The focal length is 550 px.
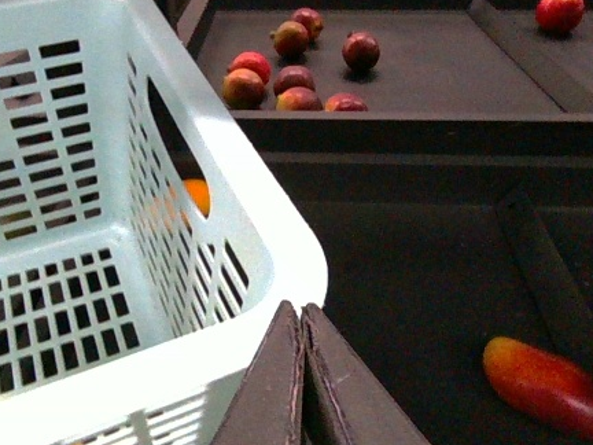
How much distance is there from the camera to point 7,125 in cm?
34.9

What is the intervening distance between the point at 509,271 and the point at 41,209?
0.560 m

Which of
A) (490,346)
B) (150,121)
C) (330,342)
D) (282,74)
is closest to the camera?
(330,342)

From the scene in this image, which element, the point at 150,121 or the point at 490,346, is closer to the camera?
the point at 150,121

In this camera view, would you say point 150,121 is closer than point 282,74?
Yes

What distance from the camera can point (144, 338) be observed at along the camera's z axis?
386mm

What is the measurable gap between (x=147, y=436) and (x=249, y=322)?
0.284 ft

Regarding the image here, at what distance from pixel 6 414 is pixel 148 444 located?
9.7 cm

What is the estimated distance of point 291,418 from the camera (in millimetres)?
73

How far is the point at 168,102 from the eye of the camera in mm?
274

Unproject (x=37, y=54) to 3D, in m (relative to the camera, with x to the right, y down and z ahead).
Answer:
(-0.164, -0.107, 0.331)

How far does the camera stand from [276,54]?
1.207m

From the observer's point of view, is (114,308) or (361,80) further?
(361,80)

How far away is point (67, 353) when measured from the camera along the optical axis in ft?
1.255

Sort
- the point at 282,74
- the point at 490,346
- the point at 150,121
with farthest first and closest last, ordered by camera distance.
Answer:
1. the point at 282,74
2. the point at 490,346
3. the point at 150,121

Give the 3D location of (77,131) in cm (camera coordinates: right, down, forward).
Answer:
(-15.9, -6.6, 38.3)

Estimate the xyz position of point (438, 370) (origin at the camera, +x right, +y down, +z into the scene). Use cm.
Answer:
(14.5, 15.2, 58.2)

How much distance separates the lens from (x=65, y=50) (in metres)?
0.346

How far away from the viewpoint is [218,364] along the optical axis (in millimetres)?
158

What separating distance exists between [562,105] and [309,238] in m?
1.017

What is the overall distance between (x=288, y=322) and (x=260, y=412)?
2.2cm

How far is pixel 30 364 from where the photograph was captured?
36.8 centimetres

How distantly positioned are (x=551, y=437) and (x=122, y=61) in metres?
0.496
